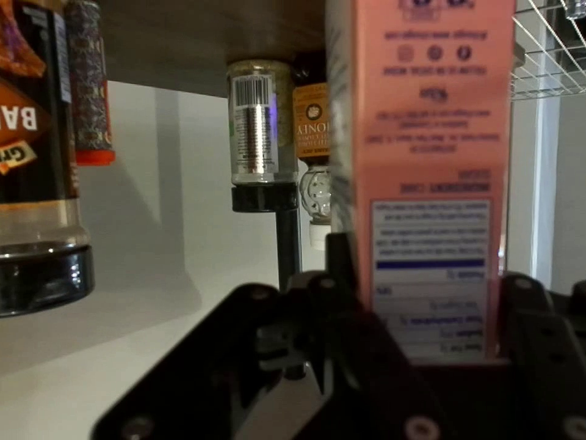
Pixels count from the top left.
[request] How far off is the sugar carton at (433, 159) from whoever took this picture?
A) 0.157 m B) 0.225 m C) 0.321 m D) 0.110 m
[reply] D
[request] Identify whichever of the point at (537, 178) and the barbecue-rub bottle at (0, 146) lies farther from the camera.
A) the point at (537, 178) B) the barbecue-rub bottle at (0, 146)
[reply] A
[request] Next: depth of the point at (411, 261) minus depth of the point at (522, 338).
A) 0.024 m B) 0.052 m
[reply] A
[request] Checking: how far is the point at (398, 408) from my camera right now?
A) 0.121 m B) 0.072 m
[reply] B
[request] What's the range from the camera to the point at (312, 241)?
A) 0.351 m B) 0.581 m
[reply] A
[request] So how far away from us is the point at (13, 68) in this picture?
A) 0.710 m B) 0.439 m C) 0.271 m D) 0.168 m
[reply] D
